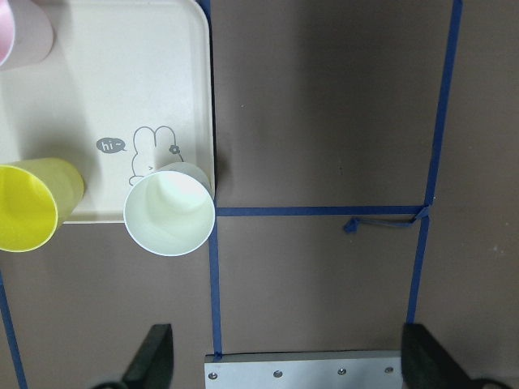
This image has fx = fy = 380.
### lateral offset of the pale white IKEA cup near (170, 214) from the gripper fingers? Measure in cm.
About 11.0 cm left.

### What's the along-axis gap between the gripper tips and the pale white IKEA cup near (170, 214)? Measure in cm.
The pale white IKEA cup near (170, 214): 23.7 cm.

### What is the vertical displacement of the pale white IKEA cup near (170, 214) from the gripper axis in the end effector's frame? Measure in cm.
1.1 cm up in the tool frame.

